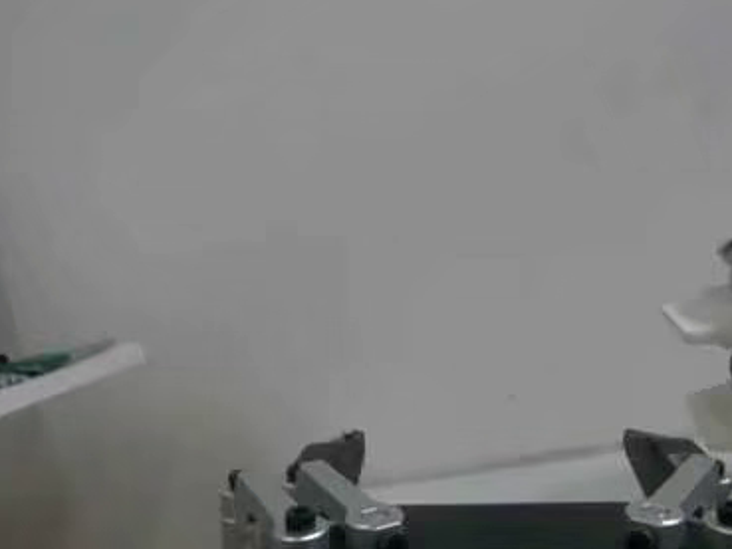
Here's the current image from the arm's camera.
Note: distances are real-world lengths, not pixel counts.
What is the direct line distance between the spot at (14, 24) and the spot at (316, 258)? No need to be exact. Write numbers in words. four hundred eighteen millimetres
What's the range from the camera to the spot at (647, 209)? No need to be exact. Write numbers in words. six hundred eleven millimetres
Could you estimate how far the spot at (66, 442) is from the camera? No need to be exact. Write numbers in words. eight hundred fourteen millimetres
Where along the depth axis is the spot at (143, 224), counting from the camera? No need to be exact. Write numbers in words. seven hundred fifty-seven millimetres
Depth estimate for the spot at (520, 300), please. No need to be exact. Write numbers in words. six hundred fifty-five millimetres
